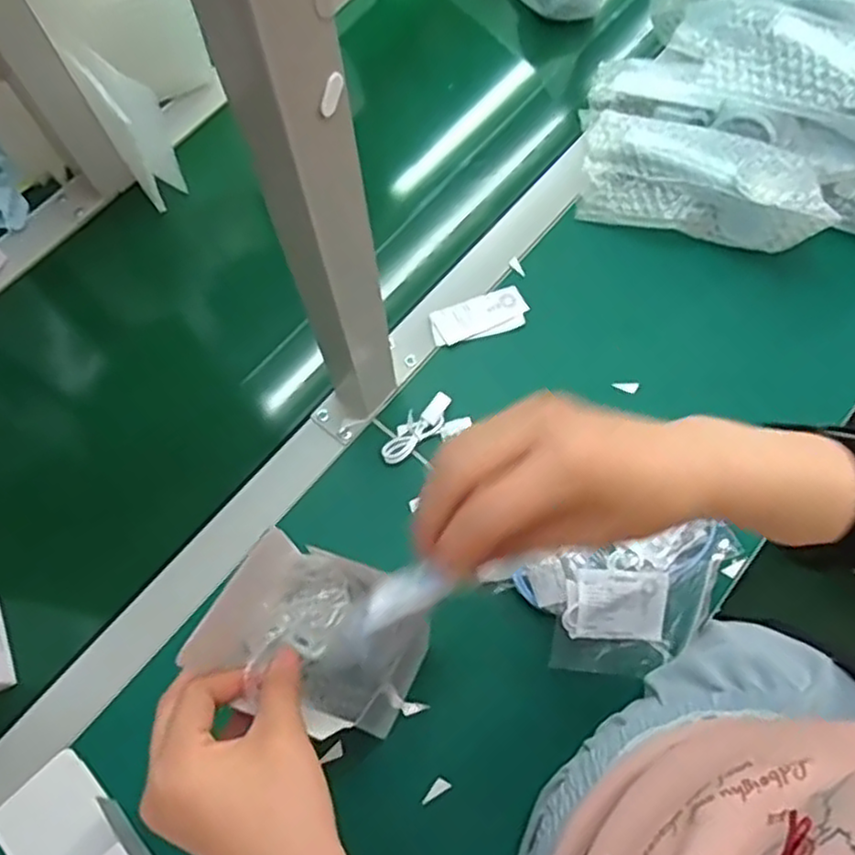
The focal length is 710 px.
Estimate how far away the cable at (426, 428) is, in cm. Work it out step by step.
Edges: (388, 465), (466, 416)
Real span ≈ 7.5 cm
Apparent span = √((466 - 388)² + (465 - 416)²) = 92 px
Distance = focal length · real span / apparent span = 710 · 7.5 / 92 = 57.9 cm
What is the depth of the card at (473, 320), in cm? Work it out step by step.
Edges: (431, 333), (526, 303)
Real span ≈ 8.7 cm
Apparent span = √((526 - 431)² + (333 - 303)²) = 100 px
Distance = focal length · real span / apparent span = 710 · 8.7 / 100 = 61.8 cm
